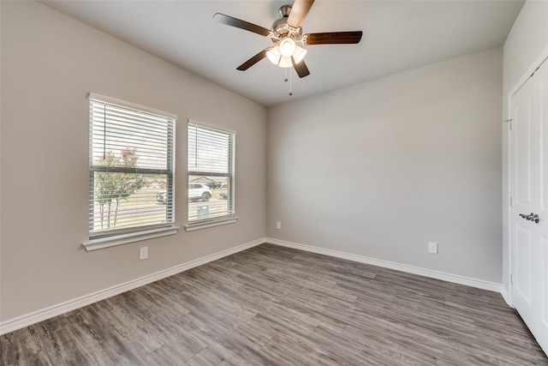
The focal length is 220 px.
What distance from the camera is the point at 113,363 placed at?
1.44 m

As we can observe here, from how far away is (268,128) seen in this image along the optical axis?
434 cm

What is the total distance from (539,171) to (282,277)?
250 cm

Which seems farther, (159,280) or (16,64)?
(159,280)

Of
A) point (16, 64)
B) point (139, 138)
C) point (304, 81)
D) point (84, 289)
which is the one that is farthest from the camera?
point (304, 81)

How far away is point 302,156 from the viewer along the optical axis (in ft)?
12.8

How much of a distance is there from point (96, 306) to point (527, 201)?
386cm

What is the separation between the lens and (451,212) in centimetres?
263

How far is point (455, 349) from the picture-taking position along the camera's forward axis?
1.57 meters

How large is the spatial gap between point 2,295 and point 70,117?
1.52m

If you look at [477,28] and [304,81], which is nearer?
[477,28]

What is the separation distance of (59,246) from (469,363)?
3.30 metres

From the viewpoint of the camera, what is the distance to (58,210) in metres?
1.96

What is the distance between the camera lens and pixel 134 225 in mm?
2475

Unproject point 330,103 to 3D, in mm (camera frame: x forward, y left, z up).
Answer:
(3561, -906, 1287)

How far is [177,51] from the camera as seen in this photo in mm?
2510

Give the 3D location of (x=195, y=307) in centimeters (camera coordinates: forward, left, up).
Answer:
(209, 74, -118)

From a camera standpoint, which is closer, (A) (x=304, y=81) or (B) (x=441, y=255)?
(B) (x=441, y=255)

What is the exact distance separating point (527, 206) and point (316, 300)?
1950 mm

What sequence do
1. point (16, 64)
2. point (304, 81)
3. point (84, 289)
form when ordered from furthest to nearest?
point (304, 81), point (84, 289), point (16, 64)

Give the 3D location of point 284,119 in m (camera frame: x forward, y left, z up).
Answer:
(4.11, -0.20, 1.18)

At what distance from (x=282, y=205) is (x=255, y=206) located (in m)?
0.51

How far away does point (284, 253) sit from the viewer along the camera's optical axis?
12.1 feet
